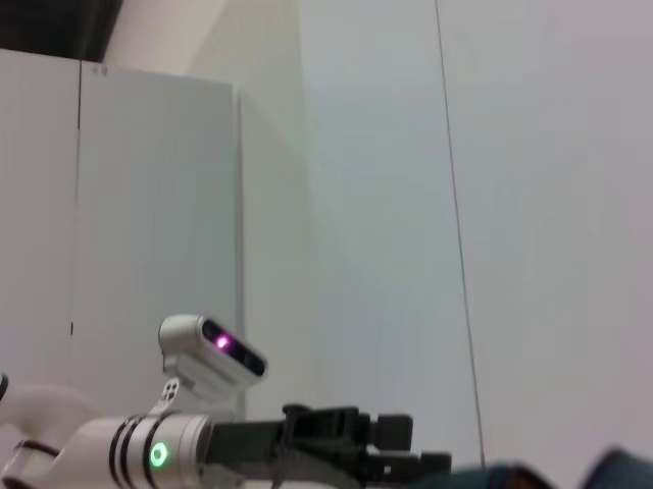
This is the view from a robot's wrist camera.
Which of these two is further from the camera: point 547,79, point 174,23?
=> That would be point 174,23.
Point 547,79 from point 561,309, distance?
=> Roughly 23.4 cm in a straight line.
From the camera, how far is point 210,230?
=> Roughly 149.5 cm from the viewpoint.
